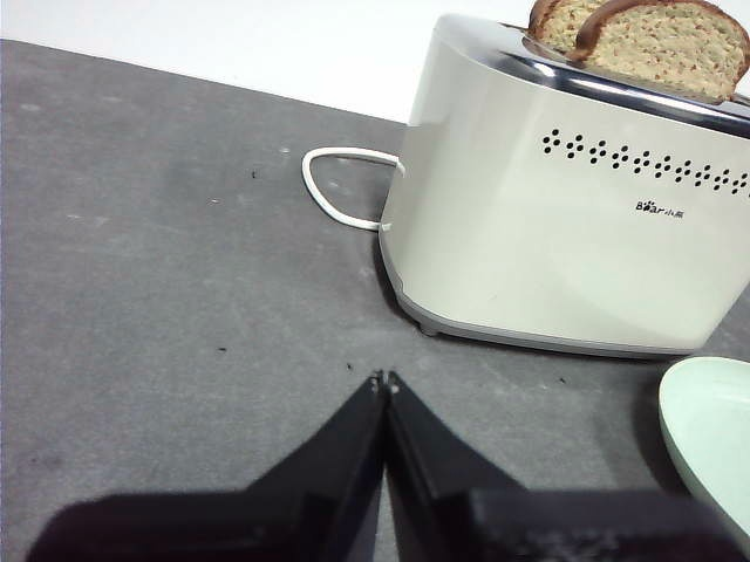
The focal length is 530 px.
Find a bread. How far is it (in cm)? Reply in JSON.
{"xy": [683, 46], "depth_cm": 29.2}
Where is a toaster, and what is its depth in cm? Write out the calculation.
Position in the image: (566, 213)
Opposite edges: (538, 347), (613, 77)
Span in pixels = √((613 - 538)² + (347 - 77)²) = 280 px
True span ≈ 17.3 cm
Distance = focal length · true span / span in pixels = 530 · 17.3 / 280 = 32.7 cm
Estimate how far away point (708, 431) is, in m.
0.342
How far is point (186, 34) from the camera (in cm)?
69.1
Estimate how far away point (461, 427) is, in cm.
30.4
